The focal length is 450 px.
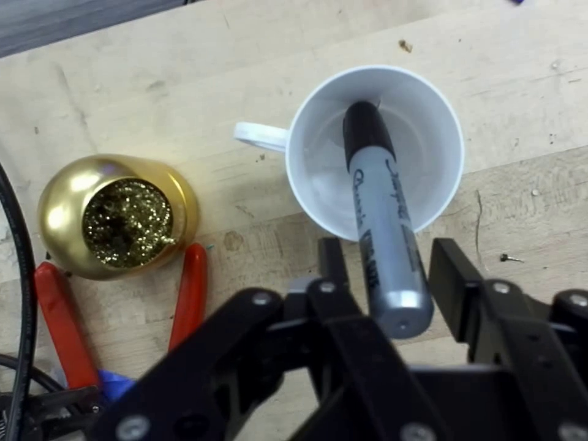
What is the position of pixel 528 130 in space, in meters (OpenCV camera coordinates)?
(0.133, -0.051, 0.252)

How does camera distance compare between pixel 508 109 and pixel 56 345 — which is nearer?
pixel 508 109

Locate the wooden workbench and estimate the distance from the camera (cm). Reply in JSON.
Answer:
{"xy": [561, 202], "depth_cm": 25.3}

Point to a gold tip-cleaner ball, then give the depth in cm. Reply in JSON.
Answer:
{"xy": [117, 214], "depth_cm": 22.5}

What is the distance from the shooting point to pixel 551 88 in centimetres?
24.9

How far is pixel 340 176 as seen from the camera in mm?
213

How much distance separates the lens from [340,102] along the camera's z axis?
20.5 centimetres

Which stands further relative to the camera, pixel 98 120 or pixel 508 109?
pixel 98 120

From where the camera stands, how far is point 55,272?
0.925 feet

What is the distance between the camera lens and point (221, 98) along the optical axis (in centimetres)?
27.1

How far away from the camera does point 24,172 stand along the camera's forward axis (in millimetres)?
289

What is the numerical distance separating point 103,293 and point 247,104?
0.149 metres

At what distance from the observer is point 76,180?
219 mm

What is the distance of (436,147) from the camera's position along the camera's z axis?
193mm

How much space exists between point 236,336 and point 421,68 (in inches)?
8.25

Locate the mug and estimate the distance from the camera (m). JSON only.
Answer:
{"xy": [313, 178], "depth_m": 0.204}

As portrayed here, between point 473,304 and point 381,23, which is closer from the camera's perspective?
point 473,304

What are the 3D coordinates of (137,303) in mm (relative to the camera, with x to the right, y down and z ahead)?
(-98, 52, 286)

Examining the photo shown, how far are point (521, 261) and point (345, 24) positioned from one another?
0.172 metres

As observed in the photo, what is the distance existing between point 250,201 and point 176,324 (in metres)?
0.086
